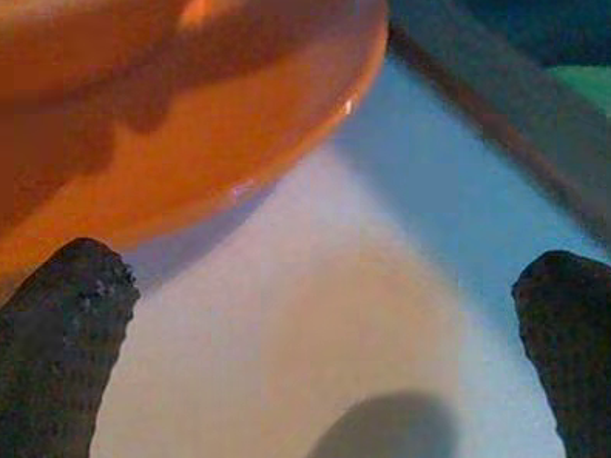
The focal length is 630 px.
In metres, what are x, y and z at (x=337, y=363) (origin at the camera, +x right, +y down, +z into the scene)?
(0.006, 0.028, 0.131)

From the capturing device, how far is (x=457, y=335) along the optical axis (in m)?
0.136

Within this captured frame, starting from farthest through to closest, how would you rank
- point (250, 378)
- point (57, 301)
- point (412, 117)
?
point (412, 117)
point (250, 378)
point (57, 301)

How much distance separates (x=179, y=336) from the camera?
13.3 cm

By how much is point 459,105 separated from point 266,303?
0.273 ft

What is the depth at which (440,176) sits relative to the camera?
0.163 meters

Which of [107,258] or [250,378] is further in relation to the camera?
[250,378]

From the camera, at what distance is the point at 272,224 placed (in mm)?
151

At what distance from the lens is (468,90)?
184 mm

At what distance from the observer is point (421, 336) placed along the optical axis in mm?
135

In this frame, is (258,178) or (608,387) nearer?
(608,387)

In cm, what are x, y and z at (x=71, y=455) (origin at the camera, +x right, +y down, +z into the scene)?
(-2.9, 2.8, 7.5)

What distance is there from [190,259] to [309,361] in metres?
0.037

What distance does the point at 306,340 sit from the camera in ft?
0.441

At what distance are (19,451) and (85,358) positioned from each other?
0.058 ft

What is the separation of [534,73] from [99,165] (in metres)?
0.130

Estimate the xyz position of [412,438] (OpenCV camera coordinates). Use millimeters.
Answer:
(21, 41, 122)

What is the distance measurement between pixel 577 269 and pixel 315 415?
5.8cm

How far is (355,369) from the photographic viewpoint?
131 mm

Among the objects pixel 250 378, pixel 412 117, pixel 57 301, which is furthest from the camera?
pixel 412 117

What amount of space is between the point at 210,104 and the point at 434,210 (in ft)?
0.206

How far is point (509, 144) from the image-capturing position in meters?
0.172

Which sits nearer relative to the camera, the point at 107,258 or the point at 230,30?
the point at 107,258
